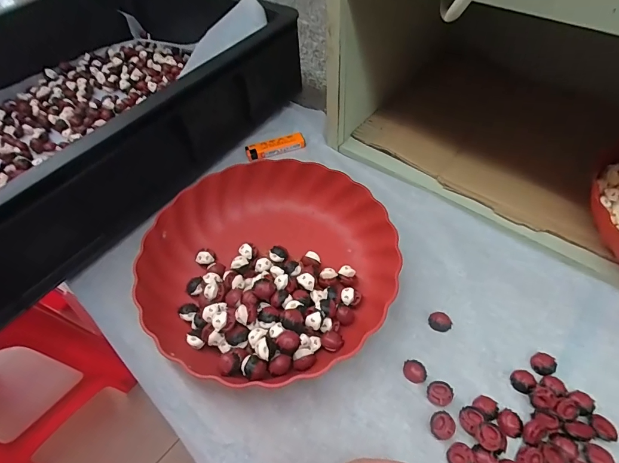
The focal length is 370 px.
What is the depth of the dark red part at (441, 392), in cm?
31.1
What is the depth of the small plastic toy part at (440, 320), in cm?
35.2
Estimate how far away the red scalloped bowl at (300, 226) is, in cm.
37.7
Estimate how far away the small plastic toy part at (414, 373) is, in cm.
32.4
